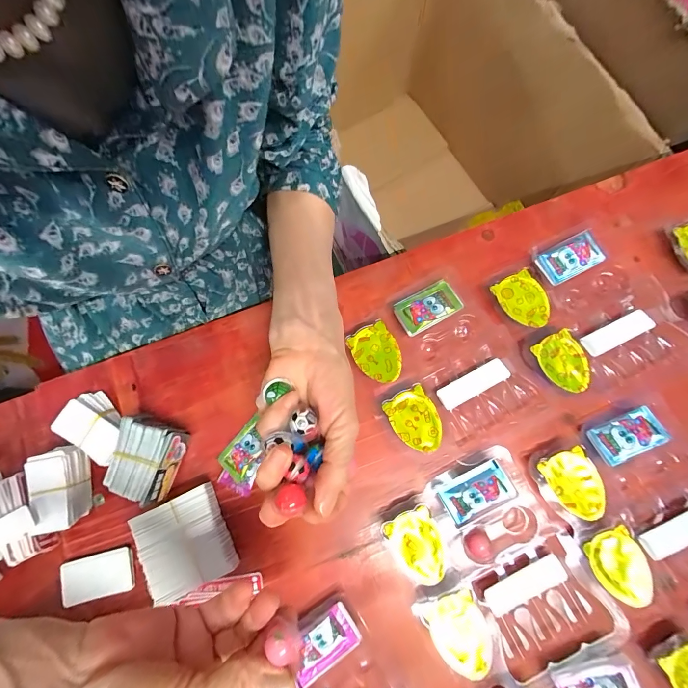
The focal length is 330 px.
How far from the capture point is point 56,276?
0.642ft

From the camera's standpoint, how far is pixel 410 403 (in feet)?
0.925

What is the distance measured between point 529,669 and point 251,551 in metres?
0.231

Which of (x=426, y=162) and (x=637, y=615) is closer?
(x=637, y=615)

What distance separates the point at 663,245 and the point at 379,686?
1.491 ft

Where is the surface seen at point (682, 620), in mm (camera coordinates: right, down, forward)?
(264, 215, 258)

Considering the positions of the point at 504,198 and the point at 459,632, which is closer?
the point at 459,632

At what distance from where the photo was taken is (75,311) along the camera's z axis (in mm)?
321

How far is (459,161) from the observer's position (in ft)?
2.507

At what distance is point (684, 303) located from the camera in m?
0.298

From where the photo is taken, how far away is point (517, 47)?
1.880 feet

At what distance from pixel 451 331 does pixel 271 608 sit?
0.245 metres

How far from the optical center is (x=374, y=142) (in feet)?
2.892

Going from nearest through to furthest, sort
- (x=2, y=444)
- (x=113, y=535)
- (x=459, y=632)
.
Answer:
(x=459, y=632) < (x=113, y=535) < (x=2, y=444)

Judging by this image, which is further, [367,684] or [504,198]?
[504,198]

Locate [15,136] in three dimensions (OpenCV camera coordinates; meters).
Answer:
(-0.139, -0.088, 0.140)

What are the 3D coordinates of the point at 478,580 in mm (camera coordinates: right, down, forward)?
(106, 186, 261)

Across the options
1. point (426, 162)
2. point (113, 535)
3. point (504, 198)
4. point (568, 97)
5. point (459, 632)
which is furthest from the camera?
point (426, 162)

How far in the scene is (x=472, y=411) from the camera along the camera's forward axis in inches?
11.57

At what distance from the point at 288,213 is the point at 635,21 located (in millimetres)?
882

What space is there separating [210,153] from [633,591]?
429mm

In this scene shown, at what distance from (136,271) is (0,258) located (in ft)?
0.241

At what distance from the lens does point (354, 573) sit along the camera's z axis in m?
0.273
